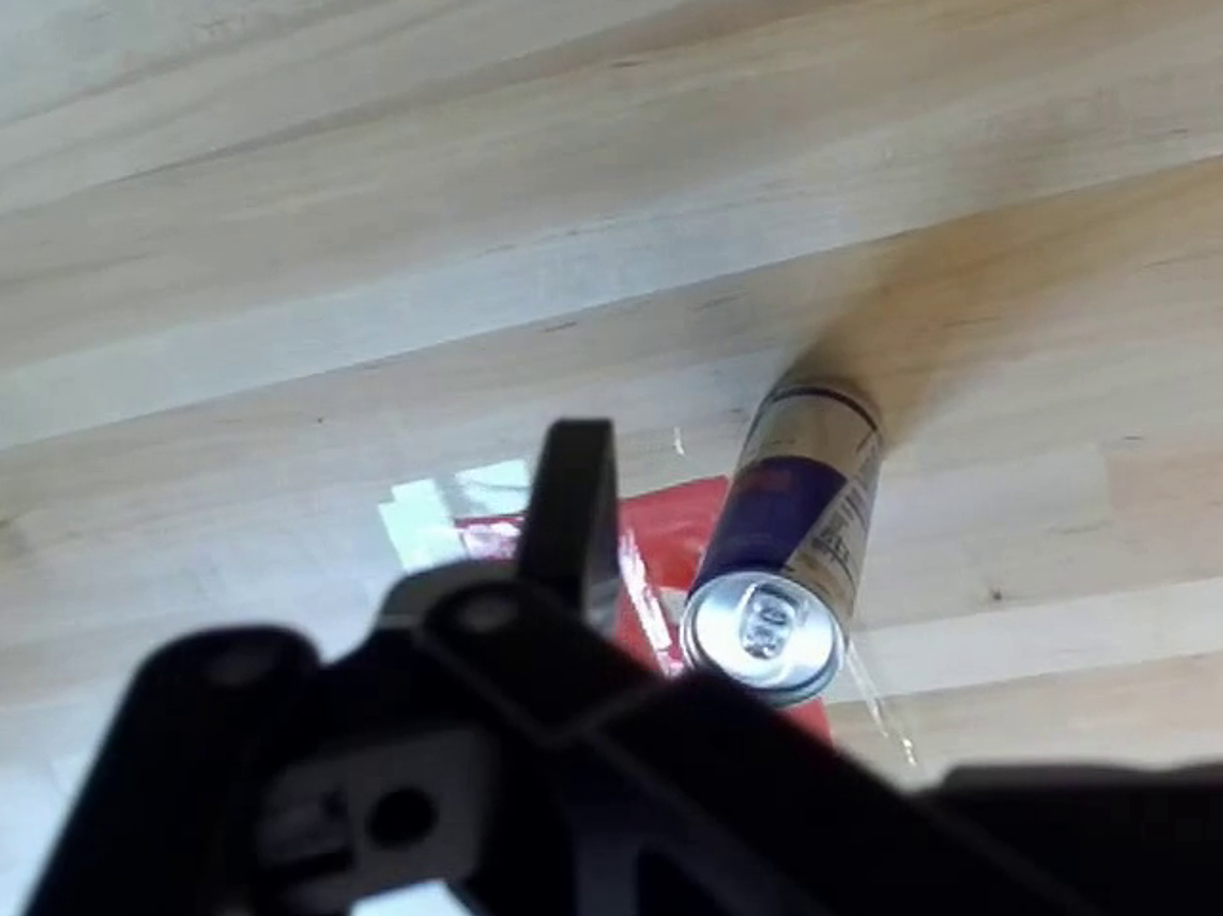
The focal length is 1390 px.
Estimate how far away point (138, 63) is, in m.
0.544
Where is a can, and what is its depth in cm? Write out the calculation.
Location: (791, 536)
Edges: (722, 507), (861, 560)
Apparent size = √((861 - 722)² + (560 - 507)²) = 149 px
Physical size ≈ 4.9 cm
Distance from the camera = focal length · physical size / apparent size = 1390 · 4.9 / 149 = 45.7 cm
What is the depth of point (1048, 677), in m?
0.574
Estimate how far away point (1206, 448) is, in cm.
51.9
